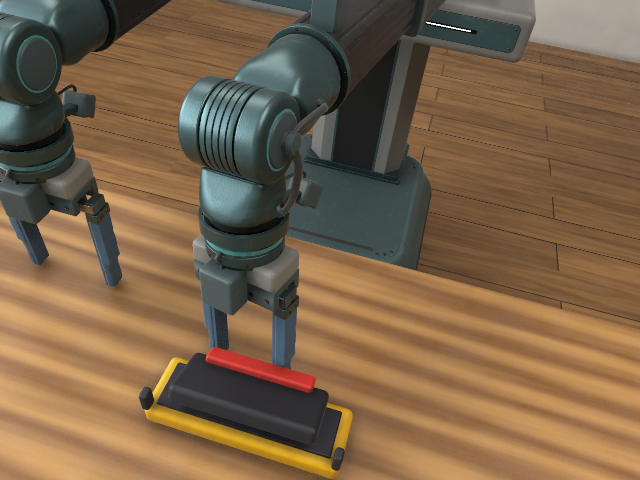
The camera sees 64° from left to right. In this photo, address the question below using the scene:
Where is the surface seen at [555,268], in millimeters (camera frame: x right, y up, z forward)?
(755, -91, 1650)

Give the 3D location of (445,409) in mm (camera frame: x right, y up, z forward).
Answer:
(122, -165, 502)

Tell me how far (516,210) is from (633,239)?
40.3cm

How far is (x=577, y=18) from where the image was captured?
2779mm

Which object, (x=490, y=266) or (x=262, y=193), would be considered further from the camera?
(x=490, y=266)

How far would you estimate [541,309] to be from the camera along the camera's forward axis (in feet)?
1.98

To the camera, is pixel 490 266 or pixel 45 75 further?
pixel 490 266

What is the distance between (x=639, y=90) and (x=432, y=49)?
3.482 ft

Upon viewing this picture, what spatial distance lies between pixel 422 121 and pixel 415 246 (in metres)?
1.02

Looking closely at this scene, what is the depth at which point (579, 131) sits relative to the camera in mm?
2269

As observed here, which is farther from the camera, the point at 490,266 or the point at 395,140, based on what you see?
the point at 490,266

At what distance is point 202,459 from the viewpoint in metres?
0.45

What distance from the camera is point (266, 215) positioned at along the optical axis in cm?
37.0

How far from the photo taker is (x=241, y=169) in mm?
337

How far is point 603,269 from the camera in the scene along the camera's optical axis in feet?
5.47

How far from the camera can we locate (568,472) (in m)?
0.47

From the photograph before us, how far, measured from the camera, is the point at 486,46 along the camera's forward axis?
92.2 cm

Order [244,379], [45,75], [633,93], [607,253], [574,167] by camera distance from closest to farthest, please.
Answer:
[45,75]
[244,379]
[607,253]
[574,167]
[633,93]

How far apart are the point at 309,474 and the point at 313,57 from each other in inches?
13.58

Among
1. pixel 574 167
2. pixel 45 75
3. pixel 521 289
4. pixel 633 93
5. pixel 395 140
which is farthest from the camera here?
pixel 633 93

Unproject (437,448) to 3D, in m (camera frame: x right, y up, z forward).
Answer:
(0.108, -0.192, 0.473)

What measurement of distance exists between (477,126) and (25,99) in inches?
81.63

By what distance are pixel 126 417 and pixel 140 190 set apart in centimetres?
137.1
